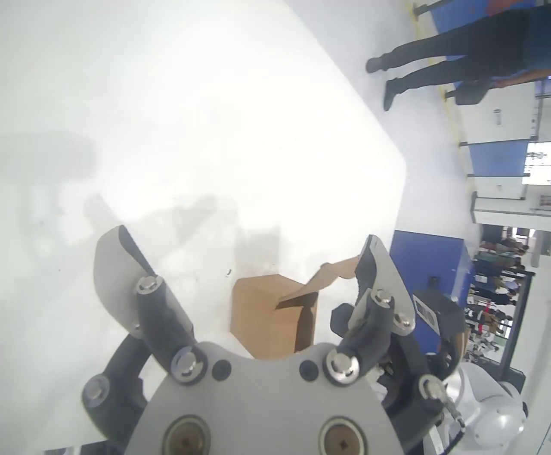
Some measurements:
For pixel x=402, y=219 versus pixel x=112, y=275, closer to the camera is pixel x=112, y=275.
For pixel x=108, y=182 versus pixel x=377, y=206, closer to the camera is pixel x=108, y=182.
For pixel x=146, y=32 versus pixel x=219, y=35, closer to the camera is pixel x=146, y=32.
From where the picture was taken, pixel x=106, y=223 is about 18.7 centimetres away.
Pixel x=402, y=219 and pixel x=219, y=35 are 265.1 centimetres apart.
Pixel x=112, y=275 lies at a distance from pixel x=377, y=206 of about 56.6 centimetres.
